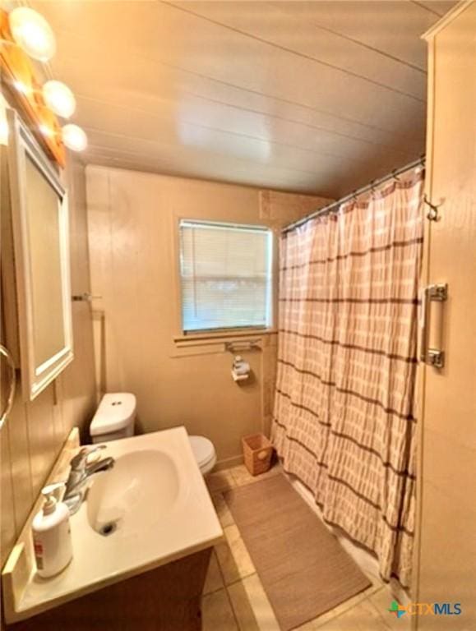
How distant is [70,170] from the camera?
4.40 feet

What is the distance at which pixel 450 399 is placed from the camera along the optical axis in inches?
30.8

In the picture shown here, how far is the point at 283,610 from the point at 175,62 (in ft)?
7.45

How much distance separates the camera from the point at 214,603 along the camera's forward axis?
3.95 feet

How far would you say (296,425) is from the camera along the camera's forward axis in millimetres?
1872

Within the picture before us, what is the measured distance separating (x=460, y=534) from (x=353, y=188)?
2.08m

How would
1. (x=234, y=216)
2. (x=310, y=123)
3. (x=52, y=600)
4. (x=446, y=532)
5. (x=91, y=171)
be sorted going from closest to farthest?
(x=52, y=600) < (x=446, y=532) < (x=310, y=123) < (x=91, y=171) < (x=234, y=216)

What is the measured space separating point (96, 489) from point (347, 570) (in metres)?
1.31

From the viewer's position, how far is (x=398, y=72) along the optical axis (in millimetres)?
964

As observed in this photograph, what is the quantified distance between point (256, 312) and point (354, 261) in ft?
3.17

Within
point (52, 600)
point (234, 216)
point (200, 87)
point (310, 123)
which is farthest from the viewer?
point (234, 216)

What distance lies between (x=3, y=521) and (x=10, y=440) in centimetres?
16

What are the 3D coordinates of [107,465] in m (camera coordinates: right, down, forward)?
(-0.46, 0.53, 0.93)

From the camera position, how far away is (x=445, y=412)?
2.61 ft

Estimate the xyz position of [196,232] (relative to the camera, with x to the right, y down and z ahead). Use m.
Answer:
(-0.31, -0.63, 1.96)

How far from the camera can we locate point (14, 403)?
0.64m

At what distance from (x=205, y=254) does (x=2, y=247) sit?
4.83 feet

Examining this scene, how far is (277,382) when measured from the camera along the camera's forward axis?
2164mm

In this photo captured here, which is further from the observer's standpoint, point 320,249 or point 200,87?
point 320,249

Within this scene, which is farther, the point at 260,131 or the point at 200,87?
the point at 260,131

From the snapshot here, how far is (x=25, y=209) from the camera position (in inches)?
25.3

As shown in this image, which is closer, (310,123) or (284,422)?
(310,123)

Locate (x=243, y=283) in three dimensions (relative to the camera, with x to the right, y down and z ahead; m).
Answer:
(0.05, -0.26, 2.14)
